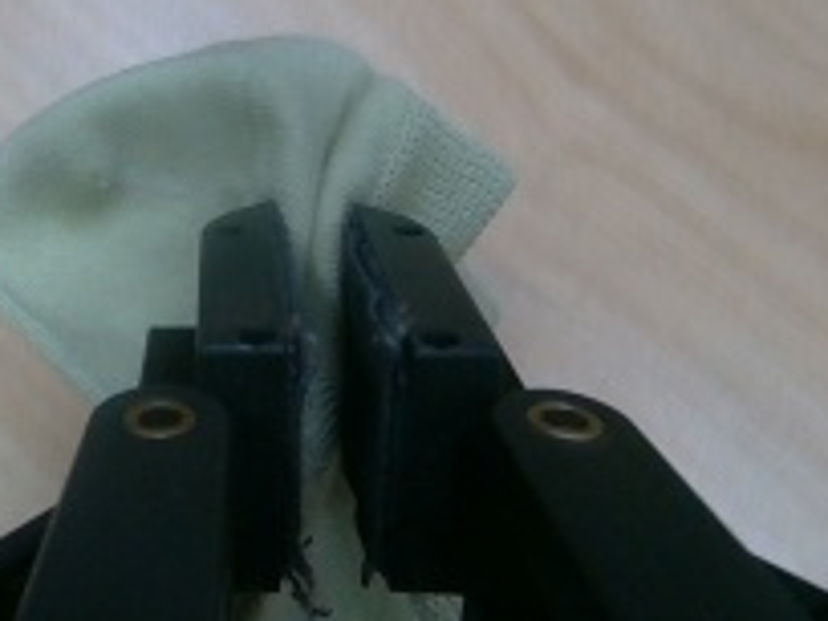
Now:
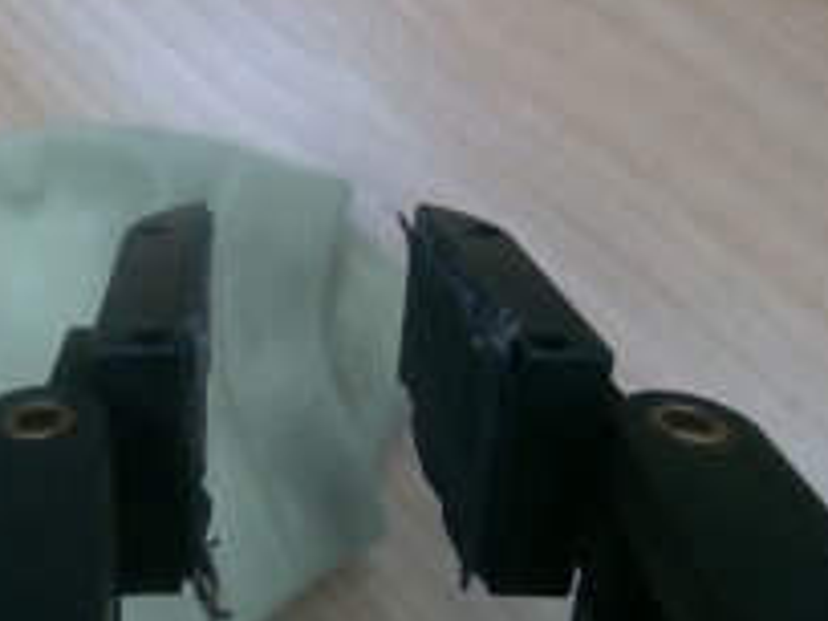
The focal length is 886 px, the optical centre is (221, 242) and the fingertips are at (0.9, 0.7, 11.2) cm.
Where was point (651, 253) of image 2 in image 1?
[673, 420]
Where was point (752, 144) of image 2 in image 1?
[762, 303]
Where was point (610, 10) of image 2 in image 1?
[621, 166]
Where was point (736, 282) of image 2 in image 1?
[754, 445]
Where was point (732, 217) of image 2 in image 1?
[748, 380]
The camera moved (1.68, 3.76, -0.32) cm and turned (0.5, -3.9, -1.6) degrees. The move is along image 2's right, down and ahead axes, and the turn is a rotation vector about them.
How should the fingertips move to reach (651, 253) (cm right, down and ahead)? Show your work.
In image 1: (673, 420)
Lens distortion: small
With the camera's turn undone = (673, 420) rotated by (-0.5, 3.9, 1.6) degrees = (747, 449)
Disparity in y = 449 - 253 = 196 px
Pixels from centre = 449 - 242 = 207 px
Depth = (focal length × move down - pixels from centre × move ahead) / disparity = (886 × 3.76 - 207 × (-0.32)) / 196 = (3331.36 - (-66.24)) / 196 = 3397.6 / 196 = 17.3 cm
Right of the camera = (x - centre x) × depth / focal length = (651 - 221) × 17.3 / 886 = 8.4 cm
Down from the camera = (y - centre y) × depth / focal length = (253 - 242) × 17.3 / 886 = 0.2 cm
Offset = (right, down, depth) - fingertips = (8.4, 0.2, 17.3) - (0.9, 0.7, 11.2) = (7.5, -0.5, 6.1) cm
Between the fingers? no
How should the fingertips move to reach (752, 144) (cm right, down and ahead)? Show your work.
In image 1: (762, 303)
Lens distortion: small
With the camera's turn undone = (762, 303) rotated by (-0.5, 3.9, 1.6) degrees = (847, 330)
Disparity in y = 330 - 144 = 186 px
Pixels from centre = 330 - 242 = 88 px
Depth = (focal length × move down - pixels from centre × move ahead) / disparity = (886 × 3.76 - 88 × (-0.32)) / 186 = (3331.36 - (-28.16)) / 186 = 3359.52 / 186 = 18.1 cm
Right of the camera ≈ 11.0 cm
Down from the camera ≈ -2.0 cm
Offset = (right, down, depth) - fingertips = (11.0, -2.0, 18.1) - (0.9, 0.7, 11.2) = (10.1, -2.7, 6.9) cm
Between the fingers? no
